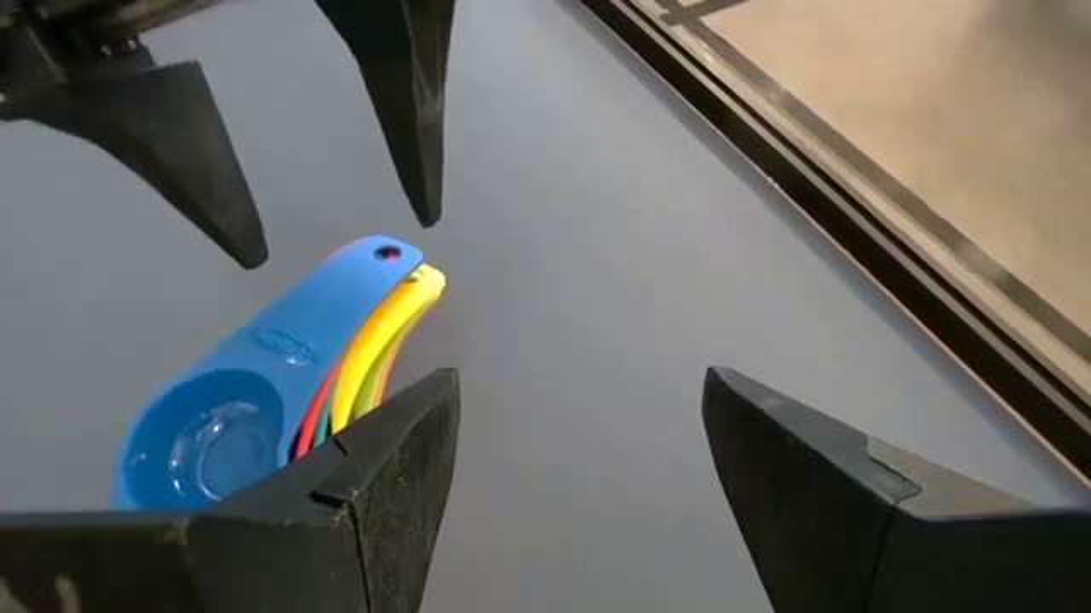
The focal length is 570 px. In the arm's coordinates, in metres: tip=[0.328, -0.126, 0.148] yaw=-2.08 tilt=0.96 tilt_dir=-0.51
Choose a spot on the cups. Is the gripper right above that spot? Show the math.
Cups: at (256, 409)
Spot straight below the gripper: (569, 549)
Gap right in the image ≈ -0.099 m
Gap up in the image ≈ 0.026 m
Image right, in the arm's axes = (cos(yaw), sin(yaw)) = (cos(-2.08), sin(-2.08)) = (-0.487, -0.873)
Image up, in the arm's axes = (-sin(yaw), cos(yaw)) = (0.873, -0.487)
Move = gap right × image right + gap up × image up = -0.099 × (-0.487, -0.873) + 0.026 × (0.873, -0.487) = (0.071, 0.074) m
New position = tip + move = (0.328, -0.126) + (0.071, 0.074) = (0.399, -0.052) m
Length of the move = √(0.071² + 0.074²) = 0.103 m
Lined up (within 0.02 m)? 0.103 ≥ 0.02, so no
